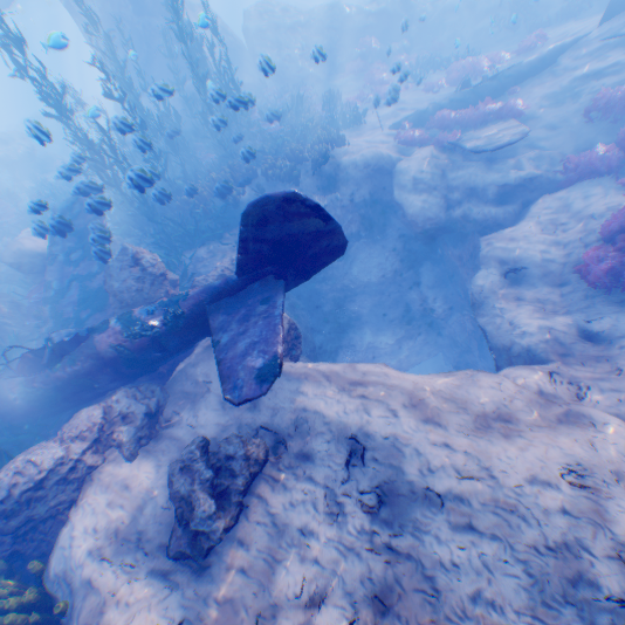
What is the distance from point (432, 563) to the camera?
14.4 ft

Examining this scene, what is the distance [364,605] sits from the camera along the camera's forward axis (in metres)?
4.53

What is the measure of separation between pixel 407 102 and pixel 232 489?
20.4 m

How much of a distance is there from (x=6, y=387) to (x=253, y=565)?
6639 millimetres

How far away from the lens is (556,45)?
1474 cm

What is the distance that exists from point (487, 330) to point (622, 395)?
3153 millimetres

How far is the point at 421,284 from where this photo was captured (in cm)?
1470

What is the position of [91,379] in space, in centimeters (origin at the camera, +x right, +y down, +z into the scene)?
(-453, 138, 789)

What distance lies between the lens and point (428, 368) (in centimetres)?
1876

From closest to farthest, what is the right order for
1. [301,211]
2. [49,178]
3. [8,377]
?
1. [301,211]
2. [8,377]
3. [49,178]

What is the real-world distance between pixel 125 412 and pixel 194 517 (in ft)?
10.0

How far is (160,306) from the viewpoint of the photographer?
718 cm

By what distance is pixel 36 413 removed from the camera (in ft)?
27.9

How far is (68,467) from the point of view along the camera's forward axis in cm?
641

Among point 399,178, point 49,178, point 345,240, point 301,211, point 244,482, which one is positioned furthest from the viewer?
point 49,178

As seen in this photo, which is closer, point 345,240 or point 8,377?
point 345,240

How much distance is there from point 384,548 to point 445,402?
216 centimetres

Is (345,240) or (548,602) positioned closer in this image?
(548,602)

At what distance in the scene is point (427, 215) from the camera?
12.5m

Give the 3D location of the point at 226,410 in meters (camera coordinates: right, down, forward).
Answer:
(-1.54, 1.76, 6.88)

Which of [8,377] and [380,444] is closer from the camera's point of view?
[380,444]

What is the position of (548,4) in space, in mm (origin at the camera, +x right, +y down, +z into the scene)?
(13703, -17883, 20950)

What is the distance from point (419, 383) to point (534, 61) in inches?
634
